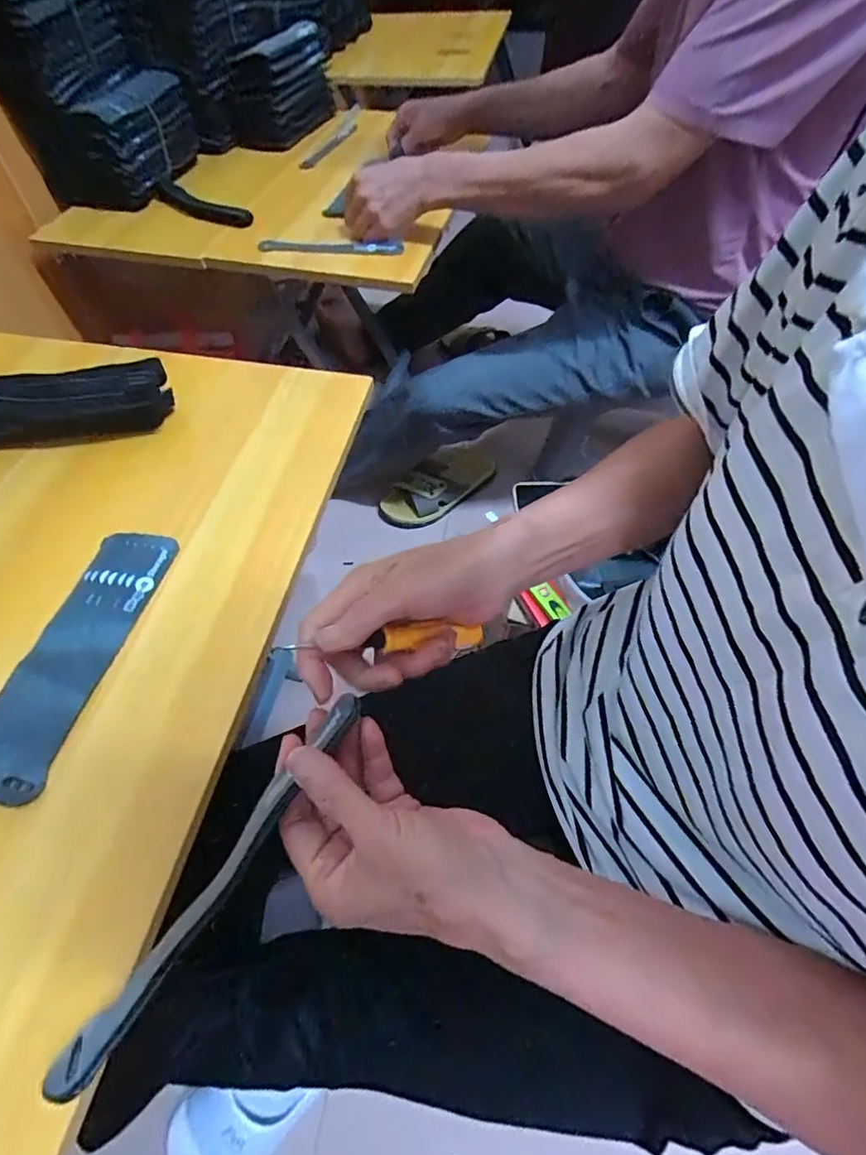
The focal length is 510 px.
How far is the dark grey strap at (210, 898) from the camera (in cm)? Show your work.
Endpoints: (359, 703), (48, 1102)
Real size ≈ 23.9 cm
Apparent size = sqrt((359 - 48)^2 + (1102 - 703)^2) = 506 px
Distance from the camera = focal length * real size / apparent size = 510 * 23.9 / 506 = 24.1 cm
